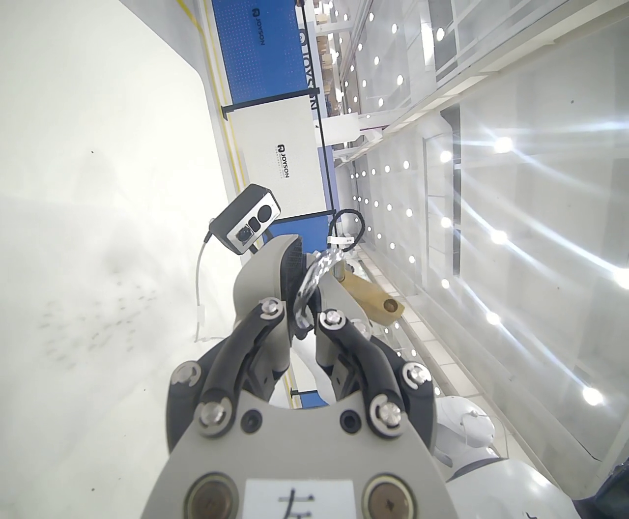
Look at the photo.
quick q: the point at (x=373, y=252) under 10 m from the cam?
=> yes
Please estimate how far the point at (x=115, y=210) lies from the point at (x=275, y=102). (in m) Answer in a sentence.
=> The segment joining the point at (x=115, y=210) and the point at (x=275, y=102) has a length of 2.74 m.
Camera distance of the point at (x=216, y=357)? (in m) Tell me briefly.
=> The camera depth at the point at (x=216, y=357) is 0.08 m.
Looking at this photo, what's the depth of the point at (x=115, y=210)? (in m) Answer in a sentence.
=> The camera's distance to the point at (x=115, y=210) comes out to 0.26 m.
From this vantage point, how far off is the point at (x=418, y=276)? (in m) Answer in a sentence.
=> From the lens, the point at (x=418, y=276) is about 5.94 m away.
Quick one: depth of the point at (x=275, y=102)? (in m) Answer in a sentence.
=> From the viewpoint of this photo, the point at (x=275, y=102) is 2.47 m away.
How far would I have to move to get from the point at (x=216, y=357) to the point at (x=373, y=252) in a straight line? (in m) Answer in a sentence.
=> The distance of the point at (x=216, y=357) from the point at (x=373, y=252) is about 7.67 m.
